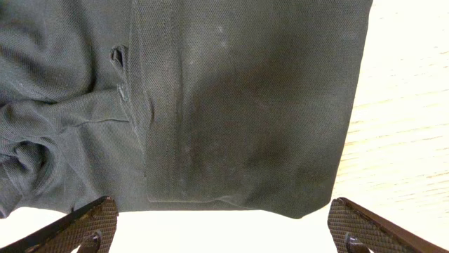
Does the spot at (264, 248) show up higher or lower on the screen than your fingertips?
lower
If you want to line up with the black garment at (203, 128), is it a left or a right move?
left
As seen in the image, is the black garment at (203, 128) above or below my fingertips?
above
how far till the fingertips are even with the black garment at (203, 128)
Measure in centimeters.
approximately 7.7 centimeters
